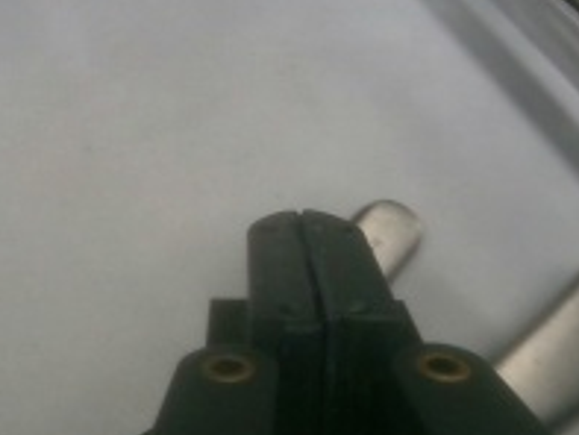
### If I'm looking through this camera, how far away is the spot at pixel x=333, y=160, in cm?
13.0

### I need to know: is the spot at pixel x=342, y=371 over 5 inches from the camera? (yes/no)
no

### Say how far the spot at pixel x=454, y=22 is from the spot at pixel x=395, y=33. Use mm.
13

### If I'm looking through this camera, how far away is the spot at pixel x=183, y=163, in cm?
13.0

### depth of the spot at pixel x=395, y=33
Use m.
0.142

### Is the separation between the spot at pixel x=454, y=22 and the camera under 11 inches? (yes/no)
yes

